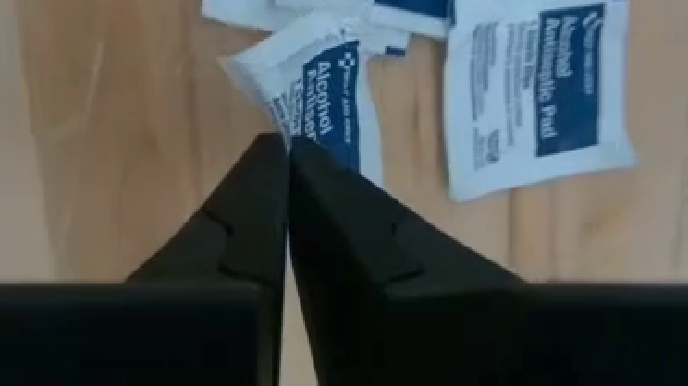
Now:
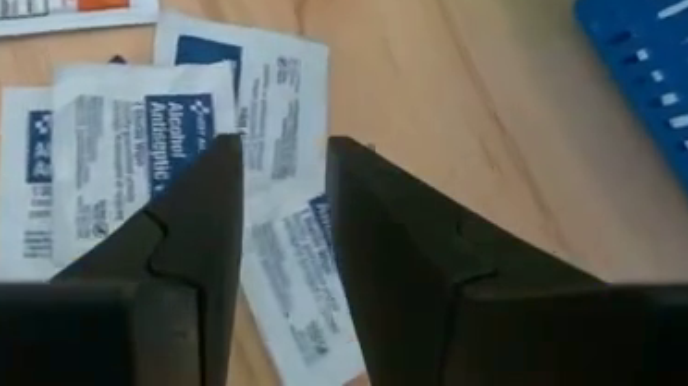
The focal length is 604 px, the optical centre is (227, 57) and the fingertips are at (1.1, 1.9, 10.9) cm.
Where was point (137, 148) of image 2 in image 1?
out of view
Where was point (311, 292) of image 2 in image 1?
[504, 103]
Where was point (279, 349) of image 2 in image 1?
[455, 144]
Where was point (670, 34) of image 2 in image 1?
out of view
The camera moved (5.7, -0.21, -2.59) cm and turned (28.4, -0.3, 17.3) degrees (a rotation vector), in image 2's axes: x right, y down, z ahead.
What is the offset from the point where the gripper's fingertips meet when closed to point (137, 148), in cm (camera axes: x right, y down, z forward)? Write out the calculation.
Same point in image 1: out of view, so can't triangulate
Depth by eye ~ 15.7 cm
Right of the camera = (x - centre x) * depth / focal length = (137 - 227) * 15.7 / 604 = -2.3 cm
Down from the camera = (y - centre y) * depth / focal length = (148 - 57) * 15.7 / 604 = 2.4 cm
Offset = (right, down, depth) - fingertips = (-2.3, 2.4, 15.7) - (1.1, 1.9, 10.9) = (-3.4, 0.5, 4.8) cm
Would closing now pinch that exact spot? no
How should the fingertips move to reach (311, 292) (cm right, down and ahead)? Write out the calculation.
Same point in image 1: (504, 103)
Lens distortion: small
Without the rotation = (504, 103) rotated by (-28.4, 0.3, -17.3) degrees = (598, 333)
Parallax in x = 598 - 311 = 287 px
Pixels from centre = 598 - 227 = 371 px
Depth = (focal length * move right - pixels from centre * move ahead) / parallax = (604 * 5.7 - 371 * (-2.59)) / 287 = (3442.8 - (-960.89)) / 287 = 4403.69 / 287 = 15.3 cm
Right of the camera = (x - centre x) * depth / focal length = (311 - 227) * 15.3 / 604 = 2.1 cm
Down from the camera = (y - centre y) * depth / focal length = (292 - 57) * 15.3 / 604 = 6.0 cm
Offset = (right, down, depth) - fingertips = (2.1, 6.0, 15.3) - (1.1, 1.9, 10.9) = (1.0, 4.1, 4.4) cm
Would closing now pinch that exact spot? no
